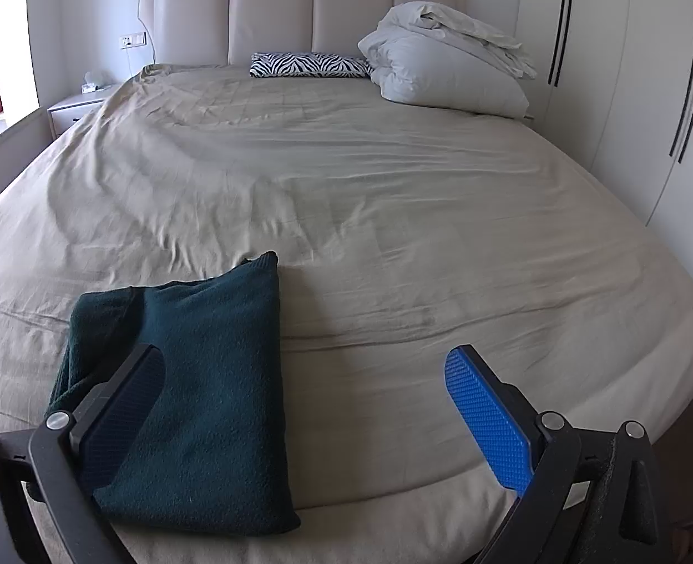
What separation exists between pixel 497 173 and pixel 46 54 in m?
3.530

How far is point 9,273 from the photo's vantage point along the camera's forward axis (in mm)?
448

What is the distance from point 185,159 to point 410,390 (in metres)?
0.823

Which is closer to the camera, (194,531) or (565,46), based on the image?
(194,531)

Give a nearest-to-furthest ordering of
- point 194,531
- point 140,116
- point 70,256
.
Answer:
point 194,531, point 70,256, point 140,116

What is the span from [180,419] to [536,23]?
2663 mm

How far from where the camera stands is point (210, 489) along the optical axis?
286 millimetres

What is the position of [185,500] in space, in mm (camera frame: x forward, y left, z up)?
(272, 154, -230)

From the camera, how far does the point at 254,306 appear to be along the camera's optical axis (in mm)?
466

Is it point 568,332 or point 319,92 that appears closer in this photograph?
point 568,332

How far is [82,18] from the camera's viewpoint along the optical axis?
168.0 cm

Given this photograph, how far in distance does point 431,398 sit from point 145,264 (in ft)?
1.726

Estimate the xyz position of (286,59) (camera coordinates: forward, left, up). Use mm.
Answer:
(1687, 324, 1293)

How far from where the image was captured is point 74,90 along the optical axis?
2158 millimetres

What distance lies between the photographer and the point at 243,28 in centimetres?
198.2

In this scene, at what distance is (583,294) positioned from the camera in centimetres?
65.6

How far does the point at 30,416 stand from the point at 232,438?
0.314 meters

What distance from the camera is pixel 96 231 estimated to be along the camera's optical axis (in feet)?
1.911

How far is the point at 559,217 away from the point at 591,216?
0.670 feet

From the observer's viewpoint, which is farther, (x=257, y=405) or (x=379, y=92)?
(x=379, y=92)

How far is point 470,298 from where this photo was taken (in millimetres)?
605

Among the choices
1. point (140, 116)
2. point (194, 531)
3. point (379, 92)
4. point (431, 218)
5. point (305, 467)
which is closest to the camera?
point (194, 531)

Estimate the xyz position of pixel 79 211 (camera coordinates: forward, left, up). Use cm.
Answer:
(62.1, 62.9, 15.6)
